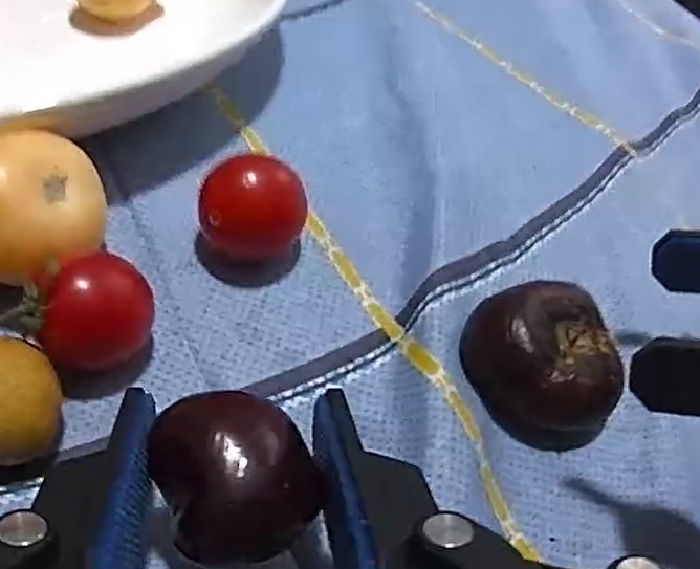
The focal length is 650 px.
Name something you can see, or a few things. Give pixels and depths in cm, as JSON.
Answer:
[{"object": "lone red tomato", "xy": [250, 205], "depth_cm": 16.7}, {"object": "white oval plate", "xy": [31, 128], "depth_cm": 15.2}, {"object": "smooth dark purple fruit", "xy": [235, 478], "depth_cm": 10.3}]

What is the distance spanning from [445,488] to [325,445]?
0.164 ft

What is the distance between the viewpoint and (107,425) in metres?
0.142

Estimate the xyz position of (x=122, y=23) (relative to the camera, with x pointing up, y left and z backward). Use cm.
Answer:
(11.0, 9.3, -24.2)

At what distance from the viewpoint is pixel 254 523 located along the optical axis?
0.102m

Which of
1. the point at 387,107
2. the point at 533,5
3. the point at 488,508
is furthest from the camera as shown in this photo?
the point at 533,5

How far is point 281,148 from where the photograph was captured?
220 mm

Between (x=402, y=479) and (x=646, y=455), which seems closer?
(x=402, y=479)

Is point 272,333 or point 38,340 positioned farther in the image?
point 272,333

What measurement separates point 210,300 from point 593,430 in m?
0.112

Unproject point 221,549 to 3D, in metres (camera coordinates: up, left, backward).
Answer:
(-0.045, 0.020, -0.101)

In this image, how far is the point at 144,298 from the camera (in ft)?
0.474

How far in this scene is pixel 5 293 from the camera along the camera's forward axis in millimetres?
156

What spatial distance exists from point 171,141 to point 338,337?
0.093 metres

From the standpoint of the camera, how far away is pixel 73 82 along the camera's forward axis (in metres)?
0.209

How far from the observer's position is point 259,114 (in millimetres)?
231

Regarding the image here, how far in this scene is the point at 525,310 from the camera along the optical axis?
16.5 centimetres

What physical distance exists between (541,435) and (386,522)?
89 mm
